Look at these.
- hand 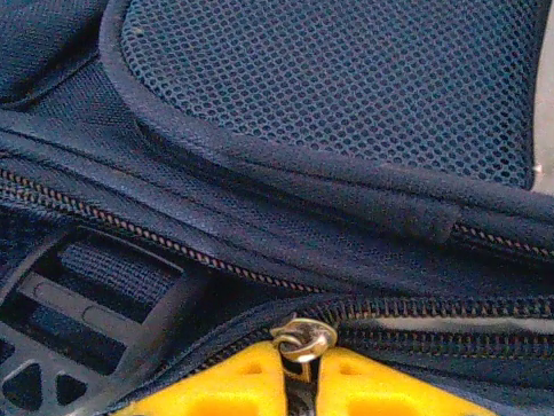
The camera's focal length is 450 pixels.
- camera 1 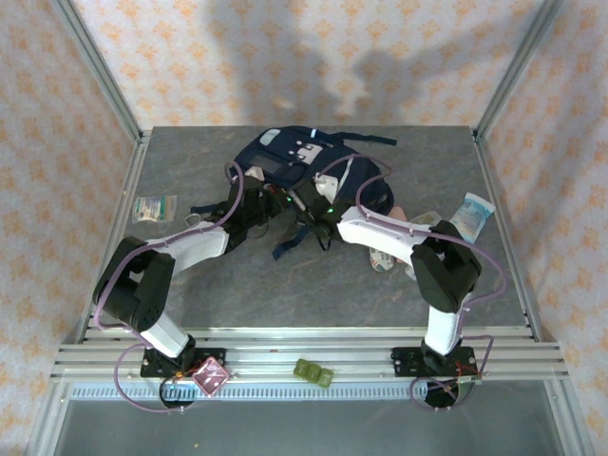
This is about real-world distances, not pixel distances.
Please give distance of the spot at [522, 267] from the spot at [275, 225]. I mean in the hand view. about 1.9 inches
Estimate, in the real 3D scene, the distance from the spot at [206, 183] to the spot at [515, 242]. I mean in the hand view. about 2.4 inches
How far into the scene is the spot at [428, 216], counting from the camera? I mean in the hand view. about 3.1 inches
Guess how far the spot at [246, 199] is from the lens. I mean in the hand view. about 3.7 inches
